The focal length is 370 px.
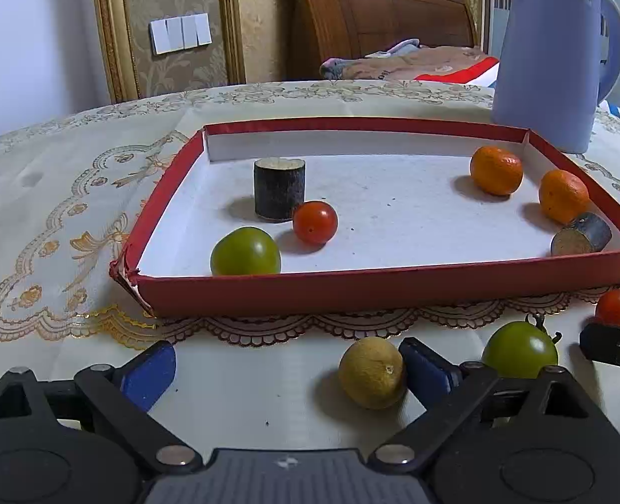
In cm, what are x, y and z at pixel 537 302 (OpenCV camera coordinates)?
(12.8, 2.8, 18.0)

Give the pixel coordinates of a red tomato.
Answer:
[616,308]

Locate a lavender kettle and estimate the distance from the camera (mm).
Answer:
(548, 57), 329 mm

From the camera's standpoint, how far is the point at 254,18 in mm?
982

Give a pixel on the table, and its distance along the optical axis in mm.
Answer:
[14,231], 242 mm

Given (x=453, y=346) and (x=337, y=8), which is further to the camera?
(x=337, y=8)

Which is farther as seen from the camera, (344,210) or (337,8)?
(337,8)

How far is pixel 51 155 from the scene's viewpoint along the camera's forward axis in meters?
0.376

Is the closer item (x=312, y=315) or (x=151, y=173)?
(x=312, y=315)

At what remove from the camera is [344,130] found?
31.0 cm

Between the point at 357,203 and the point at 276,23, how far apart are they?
1071mm

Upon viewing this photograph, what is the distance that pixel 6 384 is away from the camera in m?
0.067

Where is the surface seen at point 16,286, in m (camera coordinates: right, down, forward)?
(-0.193, 0.023, 0.191)

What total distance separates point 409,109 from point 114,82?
0.666 m

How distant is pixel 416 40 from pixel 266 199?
1634 millimetres

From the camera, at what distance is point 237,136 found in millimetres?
303

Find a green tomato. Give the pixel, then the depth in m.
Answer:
(520, 350), 0.126 m

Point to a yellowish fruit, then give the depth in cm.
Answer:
(372, 373), 12.4 cm

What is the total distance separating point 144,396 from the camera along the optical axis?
102 mm

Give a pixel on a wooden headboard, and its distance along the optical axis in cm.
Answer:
(369,13), 124.4 cm

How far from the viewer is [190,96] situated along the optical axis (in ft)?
1.755

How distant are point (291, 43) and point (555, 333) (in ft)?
4.015

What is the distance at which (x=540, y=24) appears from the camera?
315 mm
